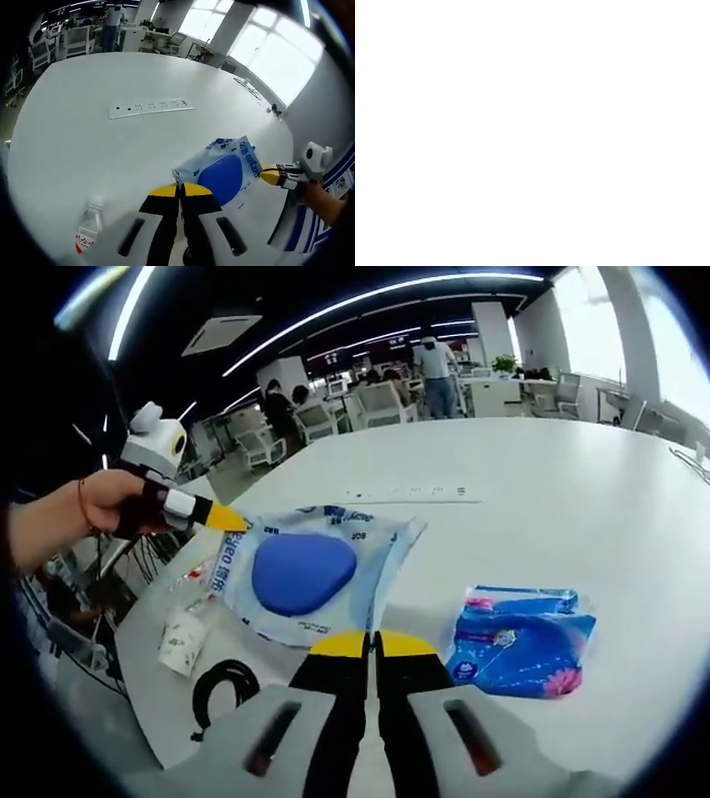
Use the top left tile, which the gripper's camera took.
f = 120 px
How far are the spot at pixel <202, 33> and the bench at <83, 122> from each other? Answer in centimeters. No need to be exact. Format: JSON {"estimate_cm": 368}
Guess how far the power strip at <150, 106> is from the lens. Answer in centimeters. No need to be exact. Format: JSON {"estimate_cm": 34}
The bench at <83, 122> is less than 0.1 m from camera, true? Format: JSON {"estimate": false}
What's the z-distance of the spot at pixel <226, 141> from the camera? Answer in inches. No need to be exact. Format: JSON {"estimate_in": 8}
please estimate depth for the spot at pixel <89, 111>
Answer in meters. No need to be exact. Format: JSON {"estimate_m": 0.24}
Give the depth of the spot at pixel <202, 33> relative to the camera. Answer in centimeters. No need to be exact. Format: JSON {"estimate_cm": 244}
